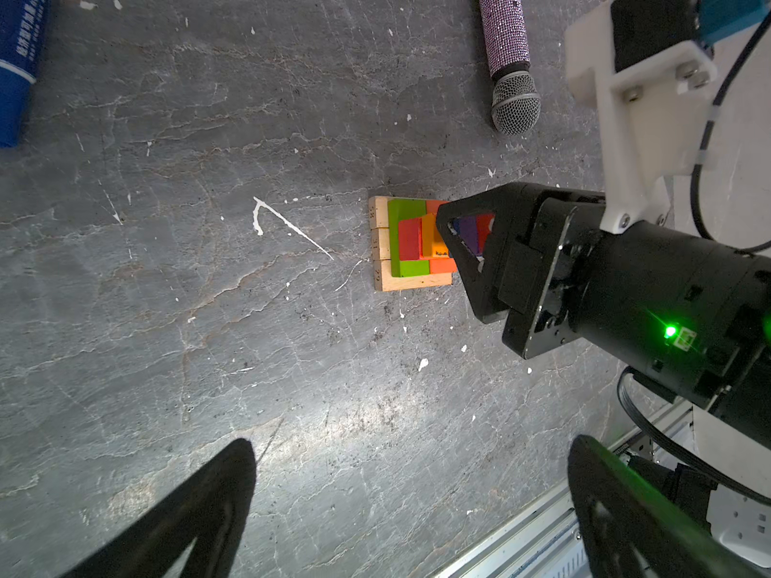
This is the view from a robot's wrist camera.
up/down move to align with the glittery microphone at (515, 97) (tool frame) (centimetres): up 8.9
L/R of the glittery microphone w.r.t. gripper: right
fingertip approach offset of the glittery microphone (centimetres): 29.8
